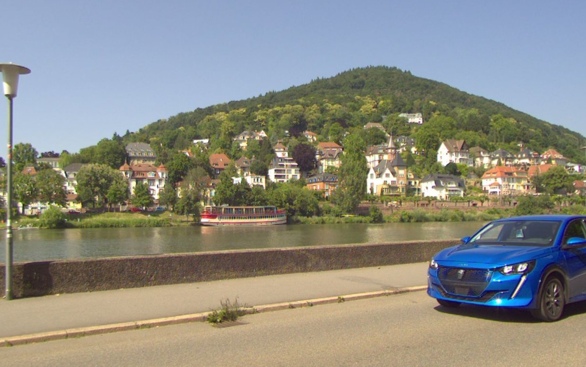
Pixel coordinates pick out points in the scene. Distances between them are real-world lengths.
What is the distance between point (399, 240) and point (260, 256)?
486 centimetres

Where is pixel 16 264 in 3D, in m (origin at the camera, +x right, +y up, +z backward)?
(-4.91, -1.38, -7.78)

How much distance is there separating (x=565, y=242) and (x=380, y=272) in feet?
13.5

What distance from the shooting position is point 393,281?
9530 mm

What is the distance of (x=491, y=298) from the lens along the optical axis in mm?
7936

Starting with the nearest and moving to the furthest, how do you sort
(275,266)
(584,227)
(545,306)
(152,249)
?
(545,306), (584,227), (152,249), (275,266)

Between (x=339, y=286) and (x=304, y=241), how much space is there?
9.68 feet

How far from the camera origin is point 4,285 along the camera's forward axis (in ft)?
24.7

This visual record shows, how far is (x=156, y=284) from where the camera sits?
888 centimetres

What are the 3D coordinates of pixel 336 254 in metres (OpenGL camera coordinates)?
(1.10, -1.80, -12.54)

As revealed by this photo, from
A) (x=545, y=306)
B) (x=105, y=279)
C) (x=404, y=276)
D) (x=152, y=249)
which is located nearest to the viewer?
(x=545, y=306)

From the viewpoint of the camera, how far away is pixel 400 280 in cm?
982

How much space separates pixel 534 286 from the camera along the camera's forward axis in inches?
291

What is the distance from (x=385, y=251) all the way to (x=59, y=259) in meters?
8.81

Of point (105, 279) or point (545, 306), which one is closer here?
point (545, 306)

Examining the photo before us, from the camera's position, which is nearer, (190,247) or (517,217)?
(517,217)

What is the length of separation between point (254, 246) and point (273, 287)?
217 cm

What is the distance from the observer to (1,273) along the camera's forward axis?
7668 millimetres

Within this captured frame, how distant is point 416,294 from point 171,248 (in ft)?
16.3

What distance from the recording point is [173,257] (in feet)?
31.7

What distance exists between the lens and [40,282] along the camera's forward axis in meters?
8.05

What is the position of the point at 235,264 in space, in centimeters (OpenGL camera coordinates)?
(-132, -177, -1062)

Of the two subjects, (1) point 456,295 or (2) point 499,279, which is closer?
(2) point 499,279
